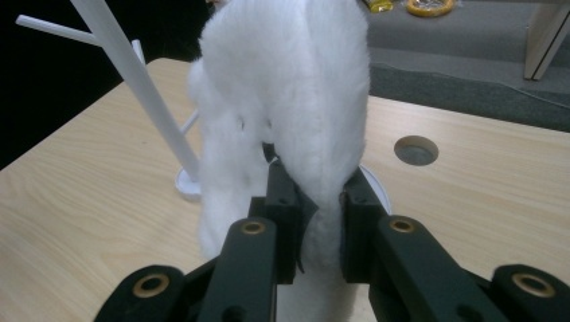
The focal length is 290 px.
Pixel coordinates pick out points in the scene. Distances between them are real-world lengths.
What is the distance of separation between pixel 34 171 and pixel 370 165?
491 mm

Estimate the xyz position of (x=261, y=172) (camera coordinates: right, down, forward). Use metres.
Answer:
(-0.010, 0.005, 0.131)

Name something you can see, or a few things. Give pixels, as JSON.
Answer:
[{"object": "white plush toy", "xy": [296, 101]}]

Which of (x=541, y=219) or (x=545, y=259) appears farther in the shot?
(x=541, y=219)

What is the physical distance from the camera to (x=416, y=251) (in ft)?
0.199

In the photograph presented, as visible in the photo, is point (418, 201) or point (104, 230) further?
point (104, 230)

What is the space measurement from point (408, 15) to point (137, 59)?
2.071m

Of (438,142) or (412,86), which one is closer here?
(438,142)

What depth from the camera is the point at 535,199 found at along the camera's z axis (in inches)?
11.26

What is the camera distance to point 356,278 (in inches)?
3.12

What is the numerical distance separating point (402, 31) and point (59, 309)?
1987mm

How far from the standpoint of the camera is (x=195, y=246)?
31.2cm

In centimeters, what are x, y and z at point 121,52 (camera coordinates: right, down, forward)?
(-13.0, -8.7, 23.2)

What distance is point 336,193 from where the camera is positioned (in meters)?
0.083

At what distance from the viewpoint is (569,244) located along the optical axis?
0.254 meters

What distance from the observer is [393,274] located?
6.1cm

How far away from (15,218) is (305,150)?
1.563 ft

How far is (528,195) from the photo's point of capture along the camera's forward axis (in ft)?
0.950
